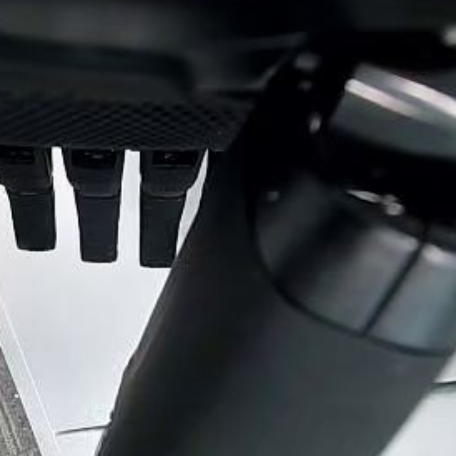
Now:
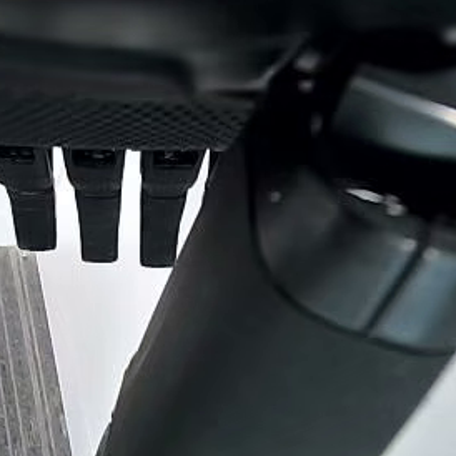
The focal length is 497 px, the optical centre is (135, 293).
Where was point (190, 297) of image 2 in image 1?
on the gripper
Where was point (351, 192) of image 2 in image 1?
on the gripper
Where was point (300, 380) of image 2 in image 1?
on the gripper
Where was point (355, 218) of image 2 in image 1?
on the gripper
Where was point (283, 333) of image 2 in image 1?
on the gripper
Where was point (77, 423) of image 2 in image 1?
out of view
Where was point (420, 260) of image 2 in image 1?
on the gripper
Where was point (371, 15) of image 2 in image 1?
on the gripper
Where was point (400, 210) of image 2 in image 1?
on the gripper
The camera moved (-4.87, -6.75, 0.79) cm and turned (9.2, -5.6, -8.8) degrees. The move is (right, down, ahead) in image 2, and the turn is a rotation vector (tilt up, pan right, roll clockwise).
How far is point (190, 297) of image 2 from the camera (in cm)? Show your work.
In image 1: it moves with the camera, so can't triangulate
Depth by eye ≈ 5.9 cm
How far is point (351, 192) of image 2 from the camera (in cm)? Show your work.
In image 1: it moves with the camera, so can't triangulate
Depth by eye ≈ 4.7 cm
